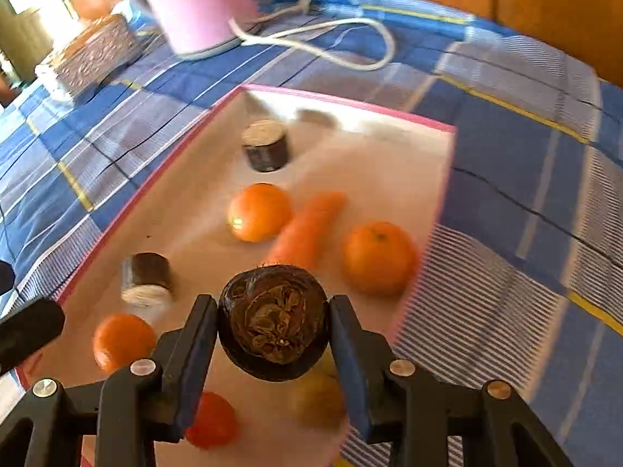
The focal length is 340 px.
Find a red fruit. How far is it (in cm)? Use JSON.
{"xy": [211, 420], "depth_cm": 13.7}
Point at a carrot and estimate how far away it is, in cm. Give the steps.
Location: (306, 231)
Edge pixels: (290, 221), (328, 240)
Size in the image = √((328 - 290)² + (240 - 221)²) = 42 px
True size ≈ 2.6 cm
Depth = focal length · true size / size in the image = 340 · 2.6 / 42 = 21.0 cm
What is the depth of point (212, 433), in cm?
13.4
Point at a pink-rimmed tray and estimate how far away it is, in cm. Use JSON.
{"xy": [147, 209], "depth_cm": 24.1}
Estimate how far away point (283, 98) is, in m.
0.278
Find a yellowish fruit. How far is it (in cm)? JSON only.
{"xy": [317, 398], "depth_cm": 13.6}
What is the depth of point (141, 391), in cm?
6.8
